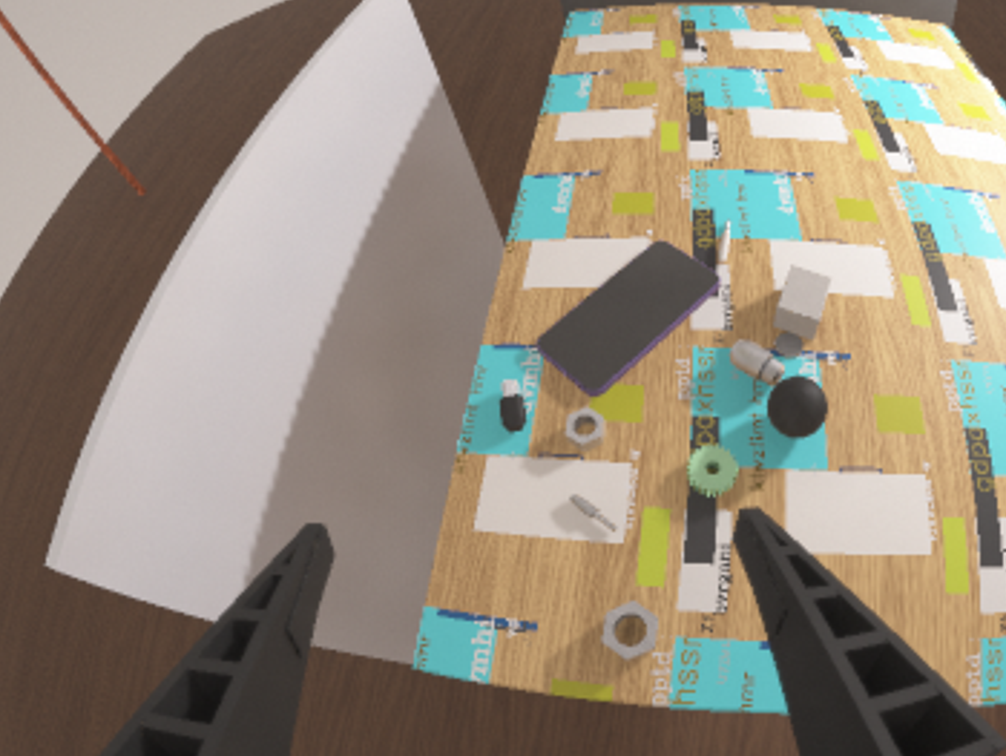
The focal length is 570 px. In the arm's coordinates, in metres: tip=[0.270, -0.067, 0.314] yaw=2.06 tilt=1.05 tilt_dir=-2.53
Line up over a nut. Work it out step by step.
Nut: at (630, 613)
Where the gripper would land if lowered vertically: (625, 642)
Offset right in the image ≈ 0.005 m
Offset up in the image ≈ 0.016 m
Image right, in the arm's axes = (cos(yaw), sin(yaw)) = (cos(2.06), sin(2.06)) = (-0.470, 0.883)
Image up, in the arm's axes = (-sin(yaw), cos(yaw)) = (-0.883, -0.470)
Move = offset right * image right + offset up * image up = 0.005 * (-0.470, 0.883) + 0.016 * (-0.883, -0.470) = (-0.016, -0.003) m
New position = tip + move = (0.270, -0.067) + (-0.016, -0.003) = (0.254, -0.070) m
Length of the move = sqrt((-0.016)^2 + (-0.003)^2) = 0.016 m
Already lined up (within 0.02 m)? 0.016 < 0.02, so yes
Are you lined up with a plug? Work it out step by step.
Plug: at (513, 406)
Where the gripper would land if lowered vertically: (625, 642)
Offset right in the image ≈ -0.066 m
Offset up in the image ≈ 0.173 m
Image right, in the arm's axes = (cos(yaw), sin(yaw)) = (cos(2.06), sin(2.06)) = (-0.470, 0.883)
Image up, in the arm's axes = (-sin(yaw), cos(yaw)) = (-0.883, -0.470)
Move = offset right * image right + offset up * image up = -0.066 * (-0.470, 0.883) + 0.173 * (-0.883, -0.470) = (-0.122, -0.140) m
New position = tip + move = (0.270, -0.067) + (-0.122, -0.140) = (0.148, -0.207) m
Length of the move = sqrt((-0.122)^2 + (-0.140)^2) = 0.186 m
Lined up (within 0.02 m)? 0.186 >= 0.02, so no
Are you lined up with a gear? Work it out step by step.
Gear: at (705, 464)
Where the gripper would land if lowered vertically: (625, 642)
Offset right in the image ≈ 0.065 m
Offset up in the image ≈ 0.111 m
Image right, in the arm's axes = (cos(yaw), sin(yaw)) = (cos(2.06), sin(2.06)) = (-0.470, 0.883)
Image up, in the arm's axes = (-sin(yaw), cos(yaw)) = (-0.883, -0.470)
Move = offset right * image right + offset up * image up = 0.065 * (-0.470, 0.883) + 0.111 * (-0.883, -0.470) = (-0.129, 0.005) m
New position = tip + move = (0.270, -0.067) + (-0.129, 0.005) = (0.141, -0.062) m
Length of the move = sqrt((-0.129)^2 + 0.005^2) = 0.129 m
Lined up (within 0.02 m)? 0.129 >= 0.02, so no
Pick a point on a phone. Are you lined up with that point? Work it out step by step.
Phone: at (628, 317)
Where the gripper would land if lowered vertically: (625, 642)
Offset right in the image ≈ 0.027 m
Offset up in the image ≈ 0.242 m
Image right, in the arm's axes = (cos(yaw), sin(yaw)) = (cos(2.06), sin(2.06)) = (-0.470, 0.883)
Image up, in the arm's axes = (-sin(yaw), cos(yaw)) = (-0.883, -0.470)
Move = offset right * image right + offset up * image up = 0.027 * (-0.470, 0.883) + 0.242 * (-0.883, -0.470) = (-0.226, -0.090) m
New position = tip + move = (0.270, -0.067) + (-0.226, -0.090) = (0.044, -0.157) m
Length of the move = sqrt((-0.226)^2 + (-0.090)^2) = 0.243 m
Lined up (within 0.02 m)? 0.243 >= 0.02, so no
